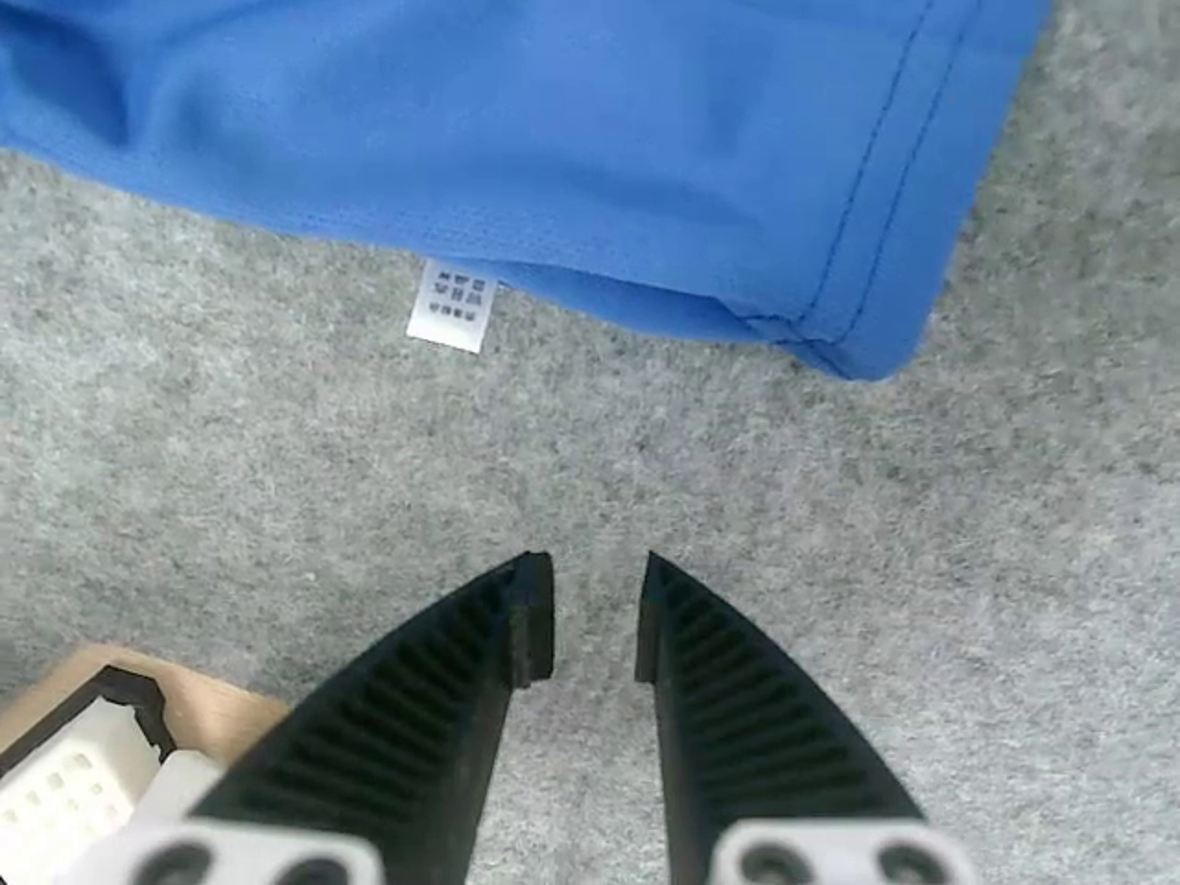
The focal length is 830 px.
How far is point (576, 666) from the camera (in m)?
0.214
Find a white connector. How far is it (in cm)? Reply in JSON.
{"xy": [67, 775], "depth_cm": 21.7}
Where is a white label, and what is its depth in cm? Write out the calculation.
Location: (450, 305)
Opposite edges: (415, 296), (488, 316)
Span in the image = √((488 - 415)² + (316 - 296)²) = 76 px
True span ≈ 1.3 cm
Distance from the camera = focal length · true span / span in the image = 830 · 1.3 / 76 = 14.2 cm
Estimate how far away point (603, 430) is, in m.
0.186
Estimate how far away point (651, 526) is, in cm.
19.6
